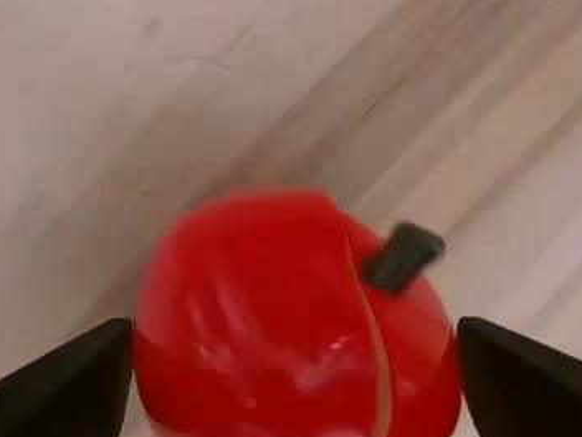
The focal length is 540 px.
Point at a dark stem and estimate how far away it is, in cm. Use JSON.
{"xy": [402, 257], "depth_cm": 9.1}
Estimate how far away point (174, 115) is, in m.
0.12
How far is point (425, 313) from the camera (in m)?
0.10
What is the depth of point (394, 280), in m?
0.09
